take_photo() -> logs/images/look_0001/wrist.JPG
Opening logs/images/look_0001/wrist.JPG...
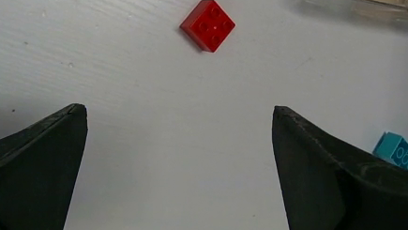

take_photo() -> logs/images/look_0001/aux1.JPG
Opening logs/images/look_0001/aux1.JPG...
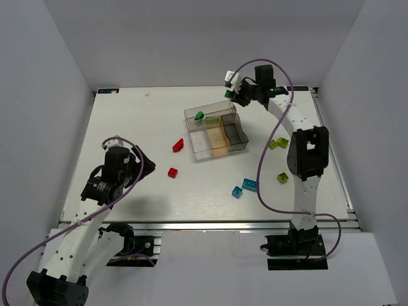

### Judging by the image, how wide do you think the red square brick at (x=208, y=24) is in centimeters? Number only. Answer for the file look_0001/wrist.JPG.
3.6

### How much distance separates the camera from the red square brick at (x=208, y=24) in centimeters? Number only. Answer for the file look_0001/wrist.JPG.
30.0

